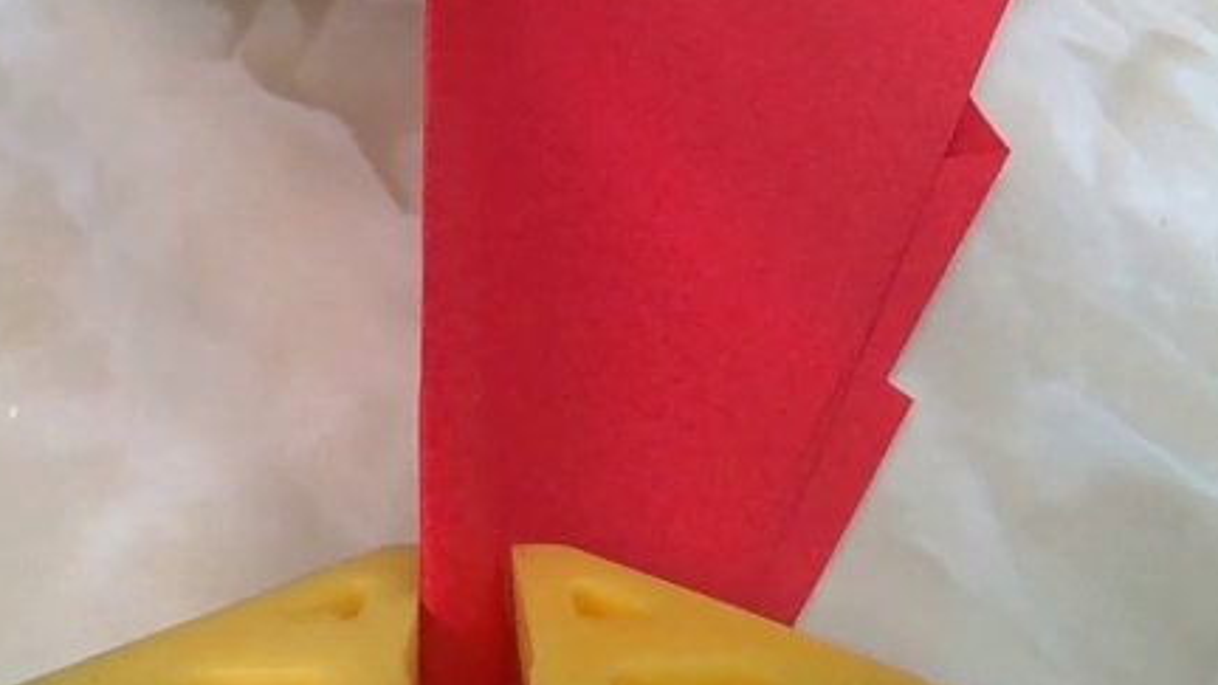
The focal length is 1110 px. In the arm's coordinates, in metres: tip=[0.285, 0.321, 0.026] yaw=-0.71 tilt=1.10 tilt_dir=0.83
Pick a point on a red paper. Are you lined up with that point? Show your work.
Red paper: at (700, 91)
Going straight down, the gripper lands at: (479, 599)
Error right in the picture ≈ 0.028 m
Error up in the picture ≈ 0.064 m
Picture right, in the arm's axes = (cos(yaw), sin(yaw)) = (cos(-0.71), sin(-0.71)) = (0.758, -0.652)
Picture up, in the arm's axes = (-sin(yaw), cos(yaw)) = (0.652, 0.758)
Move = error right × picture right + error up × picture up = 0.028 × (0.758, -0.652) + 0.064 × (0.652, 0.758) = (0.063, 0.030) m
Goal = tip + move = (0.285, 0.321) + (0.063, 0.030) = (0.348, 0.351) m
Distance to move = √(0.063² + 0.030²) = 0.070 m
Lined up (within 0.02 m)? 0.070 ≥ 0.02, so no
